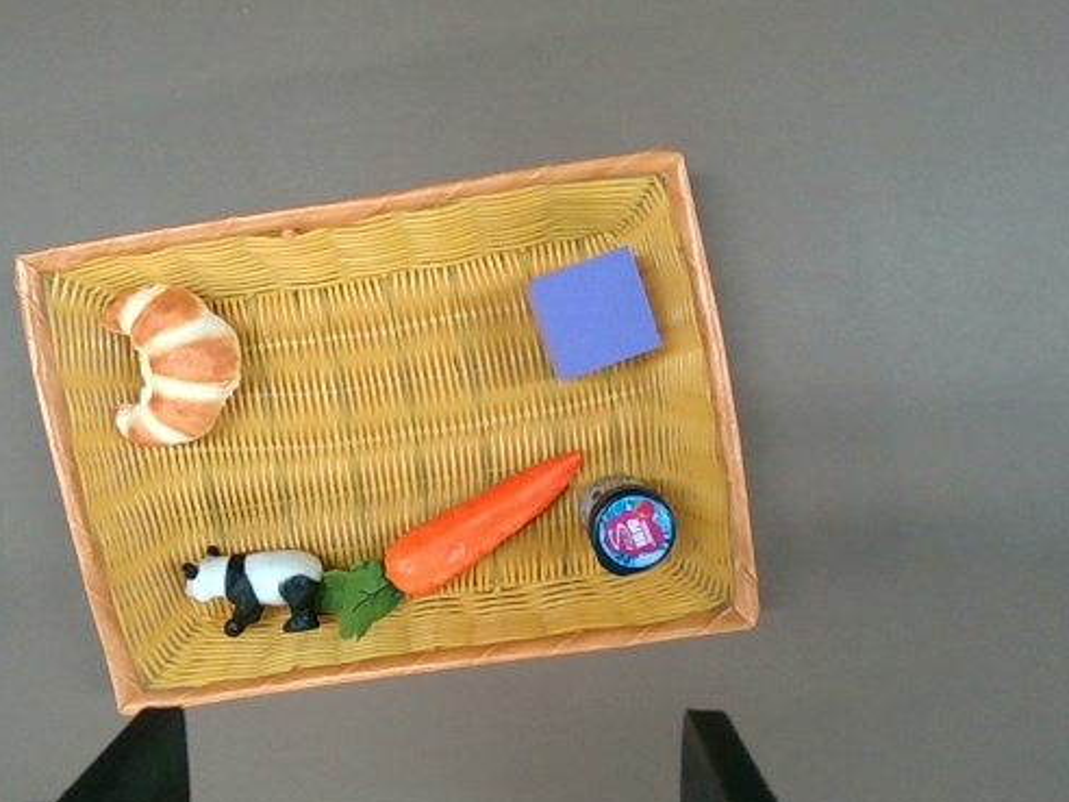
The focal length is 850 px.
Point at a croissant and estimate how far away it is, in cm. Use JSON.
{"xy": [187, 346], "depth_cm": 49.9}
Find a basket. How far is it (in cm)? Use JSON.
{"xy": [400, 387], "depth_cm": 54.9}
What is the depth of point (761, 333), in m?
0.55
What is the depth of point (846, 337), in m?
0.55
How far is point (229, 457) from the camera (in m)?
0.55
